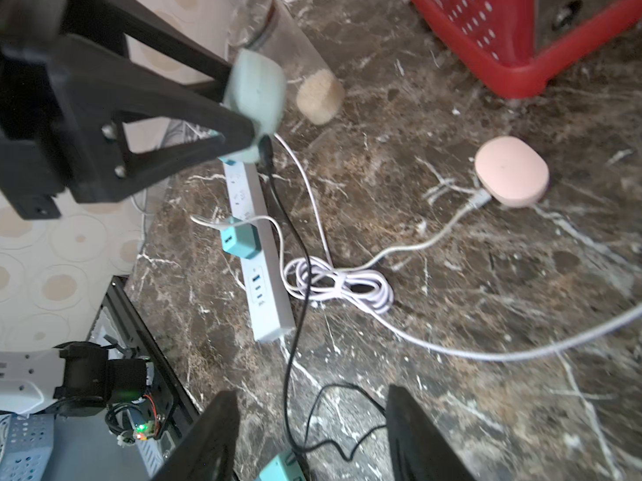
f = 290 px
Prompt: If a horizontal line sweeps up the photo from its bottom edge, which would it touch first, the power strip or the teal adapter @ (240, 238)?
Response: The power strip

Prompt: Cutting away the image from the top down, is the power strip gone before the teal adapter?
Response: No

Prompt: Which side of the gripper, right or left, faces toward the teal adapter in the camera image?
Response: Left

